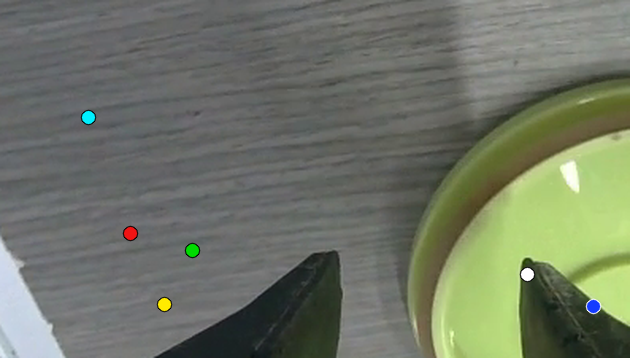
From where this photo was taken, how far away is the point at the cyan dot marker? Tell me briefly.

Estimated at 17cm.

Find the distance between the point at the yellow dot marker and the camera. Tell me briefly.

The point at the yellow dot marker sits about 19cm away.

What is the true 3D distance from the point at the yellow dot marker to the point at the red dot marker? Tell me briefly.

Somewhere around 2cm.

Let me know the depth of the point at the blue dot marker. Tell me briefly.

I'd say 10cm.

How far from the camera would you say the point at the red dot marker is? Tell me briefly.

Approximately 18cm.

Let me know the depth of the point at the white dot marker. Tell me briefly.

That's 13cm.

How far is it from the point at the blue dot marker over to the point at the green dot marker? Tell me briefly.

Close to 11cm.

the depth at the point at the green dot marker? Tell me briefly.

Looks like 18cm.

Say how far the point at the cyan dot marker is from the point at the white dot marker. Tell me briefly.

~11cm

